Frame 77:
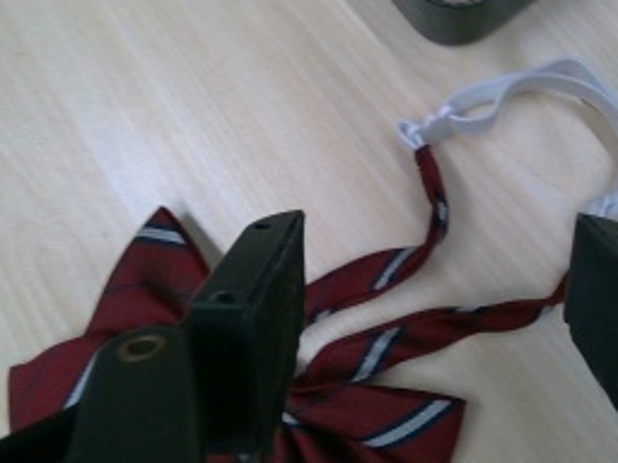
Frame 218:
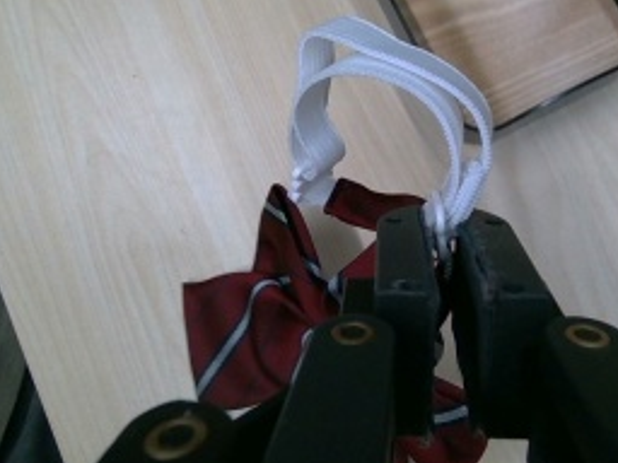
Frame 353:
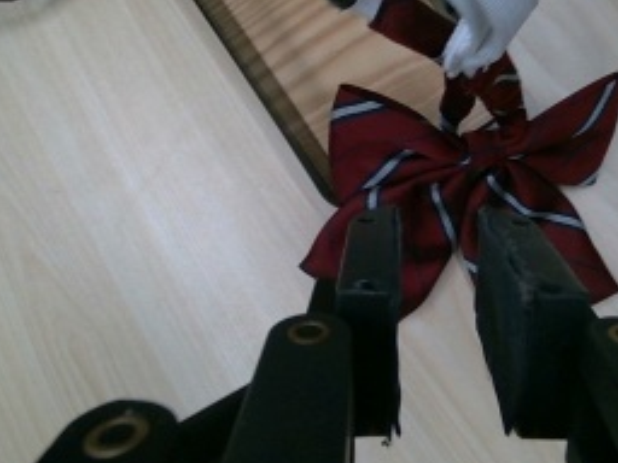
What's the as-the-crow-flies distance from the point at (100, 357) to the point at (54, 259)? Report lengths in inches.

2.3 in.

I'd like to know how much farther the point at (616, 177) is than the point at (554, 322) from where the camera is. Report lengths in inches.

6.6 in.

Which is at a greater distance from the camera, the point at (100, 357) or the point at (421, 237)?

The point at (100, 357).

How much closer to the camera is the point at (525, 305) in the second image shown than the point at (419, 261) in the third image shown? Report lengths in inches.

6.7 in.

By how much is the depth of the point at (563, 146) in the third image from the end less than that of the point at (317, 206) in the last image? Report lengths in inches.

4.2 in.

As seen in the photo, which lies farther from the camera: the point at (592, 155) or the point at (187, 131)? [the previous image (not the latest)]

The point at (187, 131).

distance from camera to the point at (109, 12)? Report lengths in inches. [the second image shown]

10.9 in.

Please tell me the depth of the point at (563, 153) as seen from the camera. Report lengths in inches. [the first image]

6.5 in.

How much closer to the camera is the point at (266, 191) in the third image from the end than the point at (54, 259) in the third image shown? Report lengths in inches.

4.6 in.

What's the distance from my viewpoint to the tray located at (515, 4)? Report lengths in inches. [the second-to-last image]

9.0 in.

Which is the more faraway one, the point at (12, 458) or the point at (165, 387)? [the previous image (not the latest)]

The point at (12, 458).

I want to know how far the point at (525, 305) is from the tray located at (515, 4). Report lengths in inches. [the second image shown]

8.2 in.

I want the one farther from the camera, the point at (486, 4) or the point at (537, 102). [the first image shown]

The point at (537, 102).

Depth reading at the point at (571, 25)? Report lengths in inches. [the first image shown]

6.6 in.

